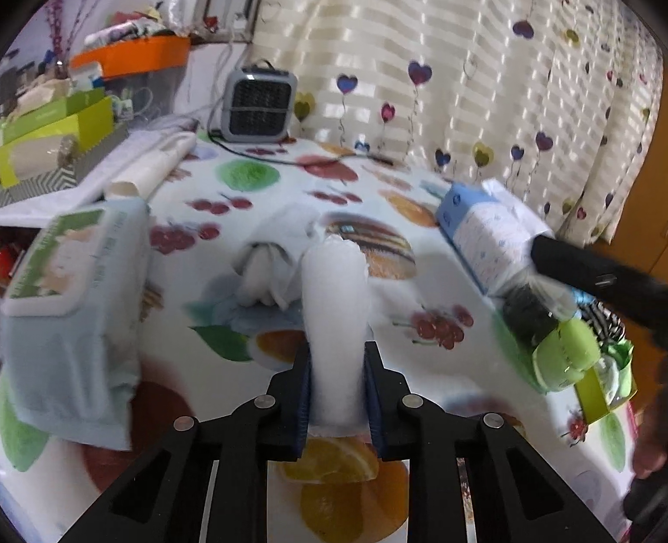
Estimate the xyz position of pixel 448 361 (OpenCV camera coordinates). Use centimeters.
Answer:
(8.7, 6.8, 18.2)

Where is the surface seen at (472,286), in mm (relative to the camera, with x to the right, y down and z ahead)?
(147, 15, 258)

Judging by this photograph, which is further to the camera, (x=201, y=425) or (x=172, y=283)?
(x=172, y=283)

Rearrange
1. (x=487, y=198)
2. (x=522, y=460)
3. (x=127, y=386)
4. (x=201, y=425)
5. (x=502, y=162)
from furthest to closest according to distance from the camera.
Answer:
(x=502, y=162) → (x=487, y=198) → (x=127, y=386) → (x=201, y=425) → (x=522, y=460)

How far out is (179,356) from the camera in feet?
0.451

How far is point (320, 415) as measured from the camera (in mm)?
95

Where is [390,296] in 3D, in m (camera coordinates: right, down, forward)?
(0.047, 0.021, 0.218)

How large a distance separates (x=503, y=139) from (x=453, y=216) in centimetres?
50.6

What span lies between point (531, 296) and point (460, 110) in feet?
1.811

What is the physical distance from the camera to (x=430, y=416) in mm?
69

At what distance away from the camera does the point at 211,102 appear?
1.716 feet

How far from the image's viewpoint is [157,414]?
0.108m

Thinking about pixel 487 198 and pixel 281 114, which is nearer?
pixel 487 198

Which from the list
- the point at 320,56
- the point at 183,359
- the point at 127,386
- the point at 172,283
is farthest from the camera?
the point at 320,56

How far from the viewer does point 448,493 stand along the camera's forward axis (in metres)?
0.041

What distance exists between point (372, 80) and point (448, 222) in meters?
0.402

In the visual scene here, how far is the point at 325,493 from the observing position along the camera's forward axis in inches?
4.05

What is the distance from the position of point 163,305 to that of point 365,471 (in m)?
0.167

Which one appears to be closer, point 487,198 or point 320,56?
point 487,198

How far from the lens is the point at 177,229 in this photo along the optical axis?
0.703 feet

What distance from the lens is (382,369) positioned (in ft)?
0.316

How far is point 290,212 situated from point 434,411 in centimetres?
15.2

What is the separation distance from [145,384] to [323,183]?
30.2 centimetres
